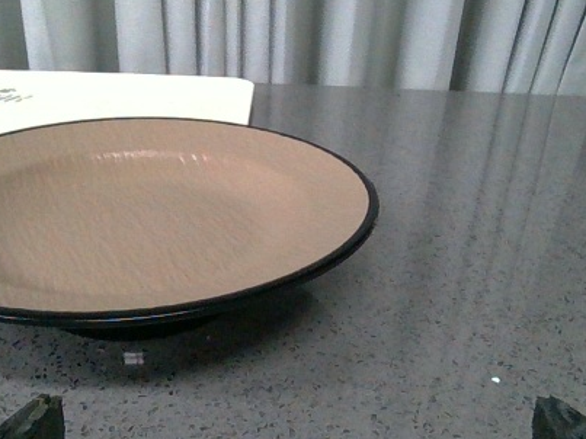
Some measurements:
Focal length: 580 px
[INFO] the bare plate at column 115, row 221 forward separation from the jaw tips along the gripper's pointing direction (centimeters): 20
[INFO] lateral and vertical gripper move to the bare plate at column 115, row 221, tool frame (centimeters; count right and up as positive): -7, -5
